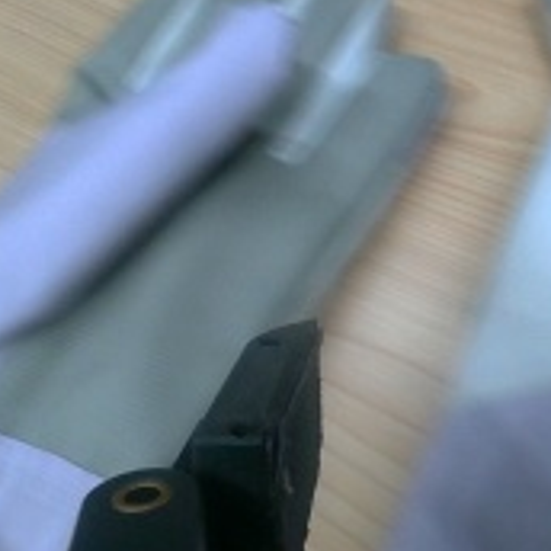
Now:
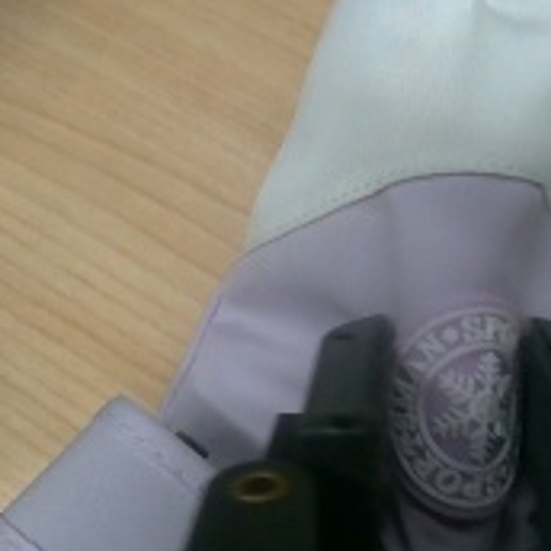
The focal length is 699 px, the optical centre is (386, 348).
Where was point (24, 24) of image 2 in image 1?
out of view
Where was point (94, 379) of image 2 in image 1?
out of view
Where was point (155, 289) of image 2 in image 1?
out of view
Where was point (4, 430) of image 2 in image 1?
out of view
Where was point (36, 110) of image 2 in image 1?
out of view
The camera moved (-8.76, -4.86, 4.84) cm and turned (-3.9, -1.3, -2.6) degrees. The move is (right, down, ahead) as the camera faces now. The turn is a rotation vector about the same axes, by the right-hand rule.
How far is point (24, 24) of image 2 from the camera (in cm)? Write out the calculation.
Same point in image 1: out of view, so can't triangulate
Depth ≈ 21.7 cm
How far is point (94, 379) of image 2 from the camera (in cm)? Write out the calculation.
Same point in image 1: out of view, so can't triangulate
Depth ≈ 17.2 cm
